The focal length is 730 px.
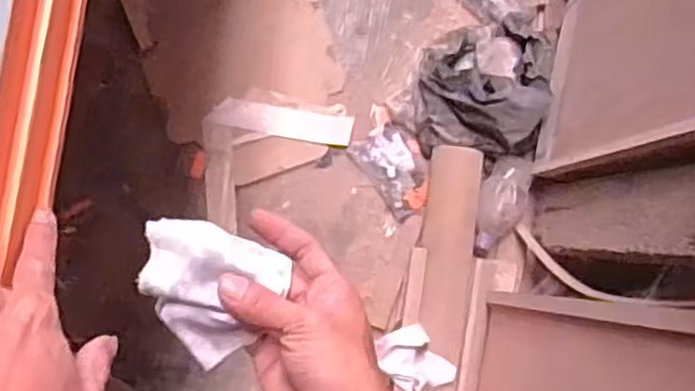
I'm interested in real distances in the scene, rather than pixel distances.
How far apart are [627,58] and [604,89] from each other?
7.4 centimetres

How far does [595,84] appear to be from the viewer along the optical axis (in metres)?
1.117

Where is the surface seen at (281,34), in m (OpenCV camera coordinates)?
(-0.122, -0.296, 1.361)

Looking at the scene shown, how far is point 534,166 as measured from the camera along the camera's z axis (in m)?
1.275

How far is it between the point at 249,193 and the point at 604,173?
0.619 meters

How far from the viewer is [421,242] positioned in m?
1.317

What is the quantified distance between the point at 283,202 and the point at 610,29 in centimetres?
62.4

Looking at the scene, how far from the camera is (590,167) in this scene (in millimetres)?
1101

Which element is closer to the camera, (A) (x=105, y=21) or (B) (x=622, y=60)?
(B) (x=622, y=60)

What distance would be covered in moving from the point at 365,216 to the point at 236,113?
29.8cm

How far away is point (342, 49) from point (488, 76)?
273 millimetres

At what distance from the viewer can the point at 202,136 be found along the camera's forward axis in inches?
52.09

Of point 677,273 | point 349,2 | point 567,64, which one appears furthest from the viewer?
point 349,2

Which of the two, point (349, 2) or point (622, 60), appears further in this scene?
point (349, 2)

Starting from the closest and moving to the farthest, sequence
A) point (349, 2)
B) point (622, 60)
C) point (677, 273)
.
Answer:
point (677, 273) < point (622, 60) < point (349, 2)

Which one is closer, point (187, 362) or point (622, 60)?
point (622, 60)

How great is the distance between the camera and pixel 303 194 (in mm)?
1347

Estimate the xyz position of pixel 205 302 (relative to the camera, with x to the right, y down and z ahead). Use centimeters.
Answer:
(-8.8, 6.7, 45.9)

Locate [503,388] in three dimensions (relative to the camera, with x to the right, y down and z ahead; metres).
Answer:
(0.250, 0.309, 1.162)

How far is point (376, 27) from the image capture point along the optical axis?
136.4cm

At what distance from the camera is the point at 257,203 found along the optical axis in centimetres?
133.5

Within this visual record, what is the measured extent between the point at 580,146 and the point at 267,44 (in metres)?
0.591

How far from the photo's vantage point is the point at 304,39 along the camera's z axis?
136.3 cm
